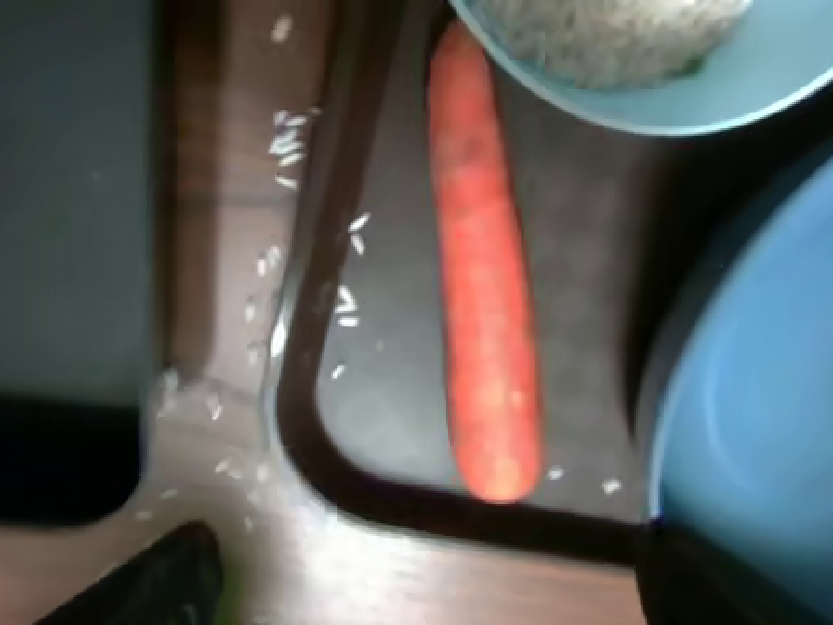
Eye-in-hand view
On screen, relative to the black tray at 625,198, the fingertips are lower.
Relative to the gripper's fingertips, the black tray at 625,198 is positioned 6.0 centimetres to the right, 2.9 centimetres up and 11.4 centimetres forward.
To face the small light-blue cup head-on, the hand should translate 8.9 centimetres to the right and 7.3 centimetres up.
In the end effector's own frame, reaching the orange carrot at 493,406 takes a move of 1.9 centimetres to the right, 2.4 centimetres down and 7.8 centimetres forward.
